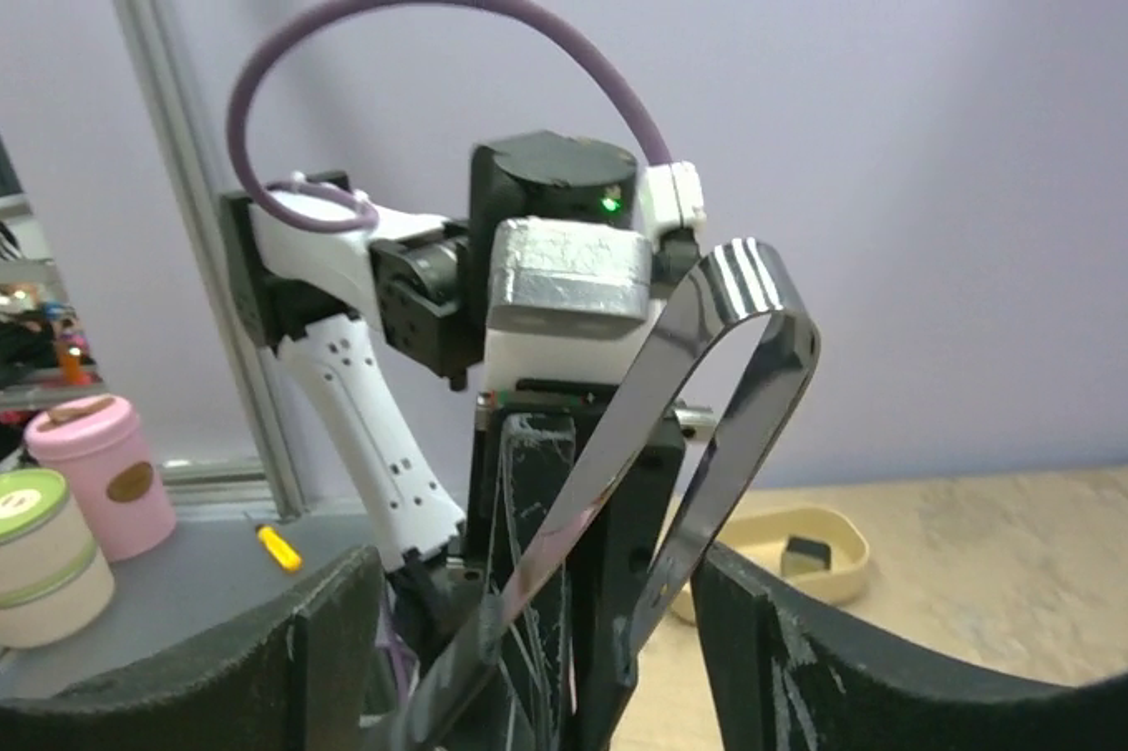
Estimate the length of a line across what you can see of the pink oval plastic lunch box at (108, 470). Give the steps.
Real size: about 18.4 cm
Edges: (65, 405), (157, 543)
Size in the image = sqrt((157 - 65)^2 + (543 - 405)^2) = 166 px
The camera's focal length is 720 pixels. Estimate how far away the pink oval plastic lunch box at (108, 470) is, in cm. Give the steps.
Distance = focal length * real size / size in the image = 720 * 18.4 / 166 = 79.8 cm
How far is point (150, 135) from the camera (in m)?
0.735
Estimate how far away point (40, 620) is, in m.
0.691
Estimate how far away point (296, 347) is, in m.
0.539
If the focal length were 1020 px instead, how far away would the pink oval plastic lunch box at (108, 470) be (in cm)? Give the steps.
Distance = focal length * real size / size in the image = 1020 * 18.4 / 166 = 113.1 cm
